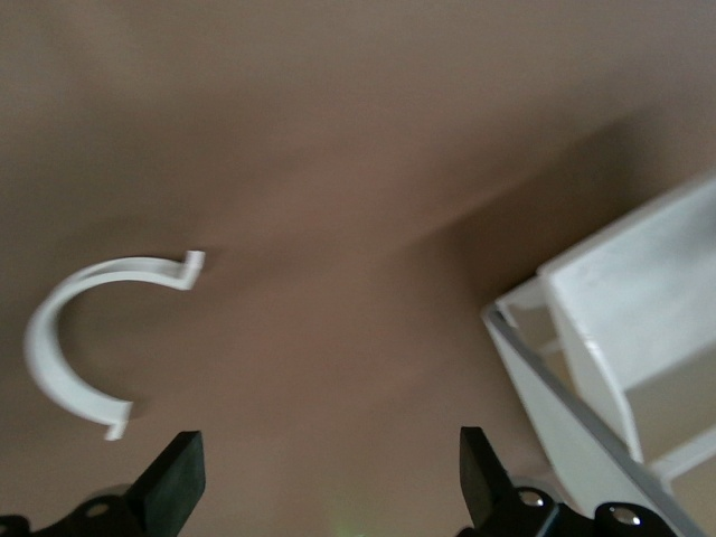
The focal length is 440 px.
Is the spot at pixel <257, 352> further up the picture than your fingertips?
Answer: Yes.
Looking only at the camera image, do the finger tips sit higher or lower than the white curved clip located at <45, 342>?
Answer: Lower.
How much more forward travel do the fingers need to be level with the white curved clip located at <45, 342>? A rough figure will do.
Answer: About 8 in.
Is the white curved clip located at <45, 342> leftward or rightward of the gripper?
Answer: Left.
